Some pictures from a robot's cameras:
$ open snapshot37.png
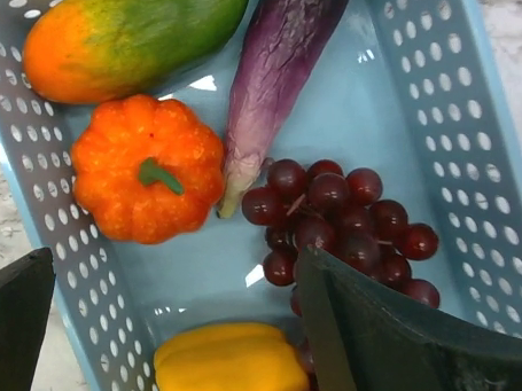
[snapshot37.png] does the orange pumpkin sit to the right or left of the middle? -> left
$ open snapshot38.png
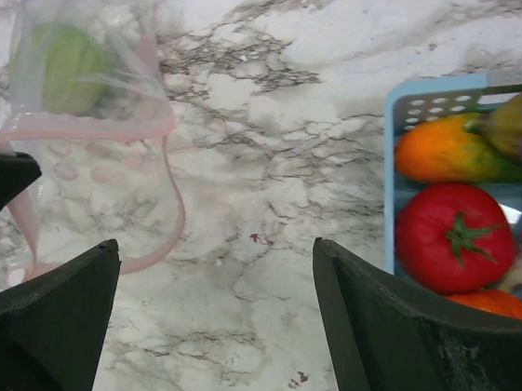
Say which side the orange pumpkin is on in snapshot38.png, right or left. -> right
